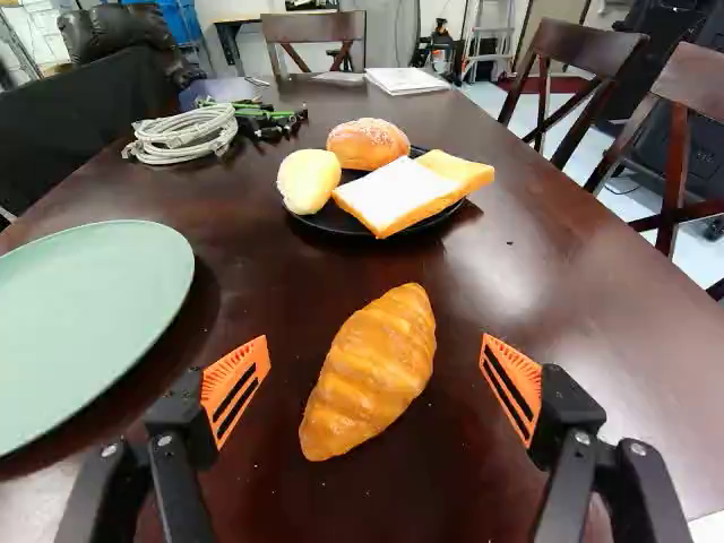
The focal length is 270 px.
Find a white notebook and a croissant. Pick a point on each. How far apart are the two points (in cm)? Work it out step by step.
White notebook: at (398, 82), depth ≈ 77.0 cm
Croissant: at (378, 364), depth ≈ 16.1 cm
Difference across the image ≈ 63.3 cm
Depth difference = 77.0 − 16.1 = 60.9 cm
Distance = √(difference across the image² + depth difference²) = √(63.3² + 60.9²) = 87.8 cm
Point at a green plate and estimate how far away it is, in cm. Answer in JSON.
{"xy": [92, 293], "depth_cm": 24.9}
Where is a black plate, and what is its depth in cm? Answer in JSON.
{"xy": [330, 220], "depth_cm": 31.7}
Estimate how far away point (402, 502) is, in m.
0.15
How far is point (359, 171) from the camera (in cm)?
39.7
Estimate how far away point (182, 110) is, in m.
0.67
